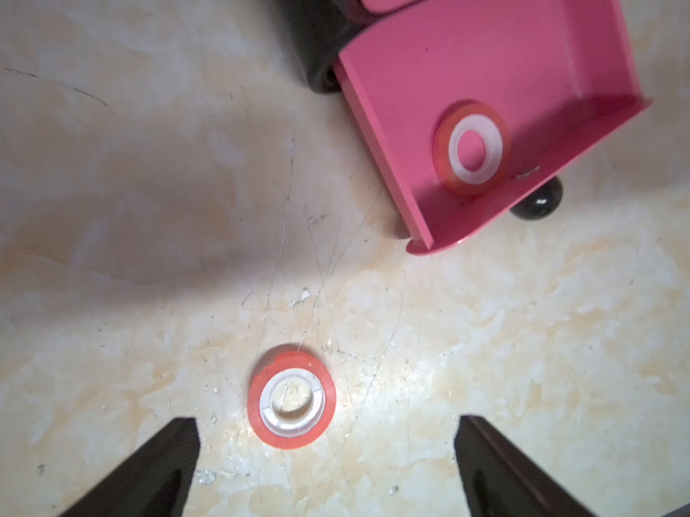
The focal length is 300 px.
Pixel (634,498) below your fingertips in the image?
yes

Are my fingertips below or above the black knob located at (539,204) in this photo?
below

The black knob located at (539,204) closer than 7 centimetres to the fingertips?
no

